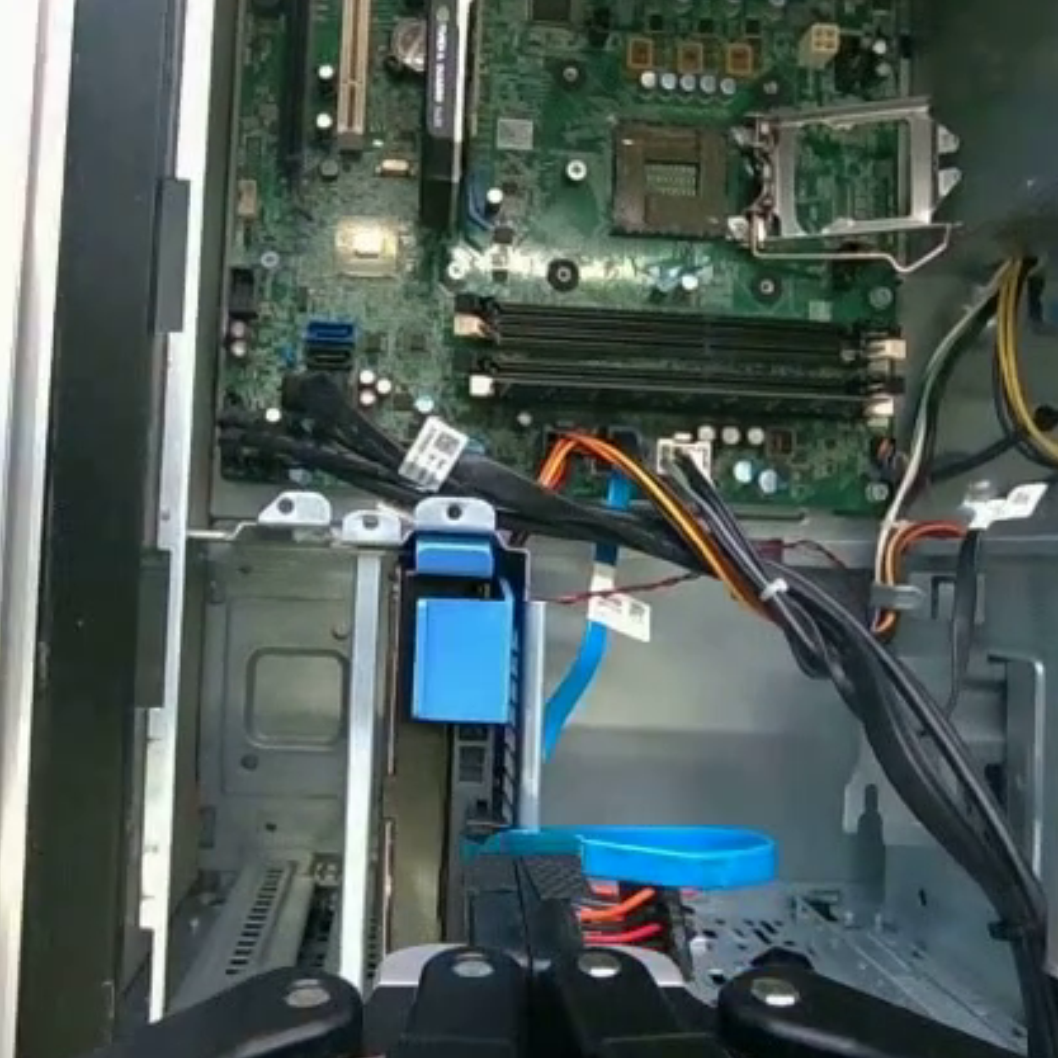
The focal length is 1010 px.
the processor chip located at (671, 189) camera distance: 14 inches.
